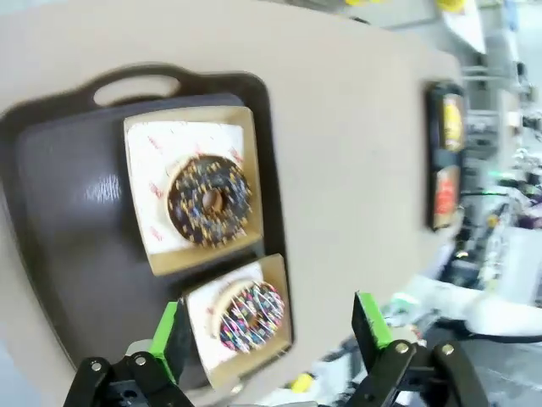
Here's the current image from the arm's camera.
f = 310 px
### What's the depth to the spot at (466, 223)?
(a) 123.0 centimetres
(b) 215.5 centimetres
b

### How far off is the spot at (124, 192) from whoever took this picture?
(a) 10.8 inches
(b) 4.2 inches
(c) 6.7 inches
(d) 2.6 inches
a

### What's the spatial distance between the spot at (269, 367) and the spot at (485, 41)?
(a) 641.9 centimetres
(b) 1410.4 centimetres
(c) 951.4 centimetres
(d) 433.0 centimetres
d

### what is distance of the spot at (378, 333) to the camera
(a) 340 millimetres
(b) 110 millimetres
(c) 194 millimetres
b

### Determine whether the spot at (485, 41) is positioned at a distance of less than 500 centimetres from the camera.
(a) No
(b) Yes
b

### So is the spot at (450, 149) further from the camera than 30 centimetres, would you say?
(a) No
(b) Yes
b

